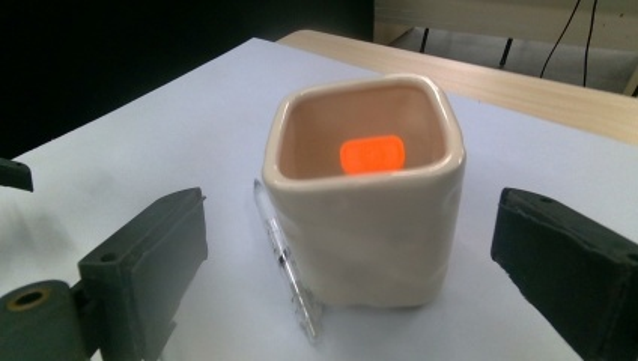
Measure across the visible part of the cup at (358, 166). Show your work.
Actual size ≈ 12.5 cm
Opposite edges: (334, 84), (399, 305)
Apparent size = √((399 - 334)² + (305 - 84)²) = 230 px
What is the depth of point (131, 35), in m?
0.718
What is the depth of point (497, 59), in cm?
160.0
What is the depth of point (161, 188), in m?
0.312
